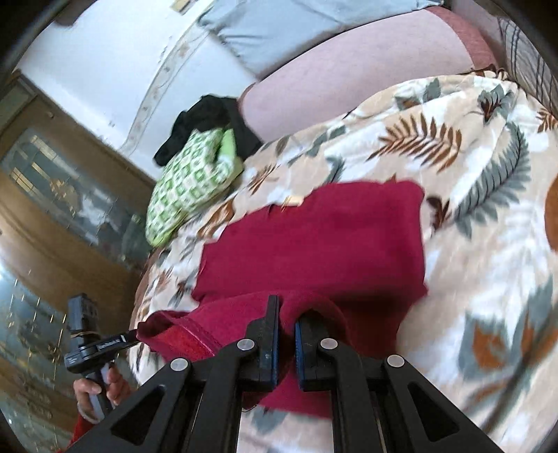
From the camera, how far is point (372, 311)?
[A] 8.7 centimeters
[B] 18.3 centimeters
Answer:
B
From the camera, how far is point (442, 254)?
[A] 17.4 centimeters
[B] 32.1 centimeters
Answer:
A
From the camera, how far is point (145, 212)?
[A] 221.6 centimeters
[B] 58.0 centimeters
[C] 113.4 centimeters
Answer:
C
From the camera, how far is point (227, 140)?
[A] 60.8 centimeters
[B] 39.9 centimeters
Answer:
A
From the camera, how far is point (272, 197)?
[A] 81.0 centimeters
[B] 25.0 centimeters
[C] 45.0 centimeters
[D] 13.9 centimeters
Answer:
C
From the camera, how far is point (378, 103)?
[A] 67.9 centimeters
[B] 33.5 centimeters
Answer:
B
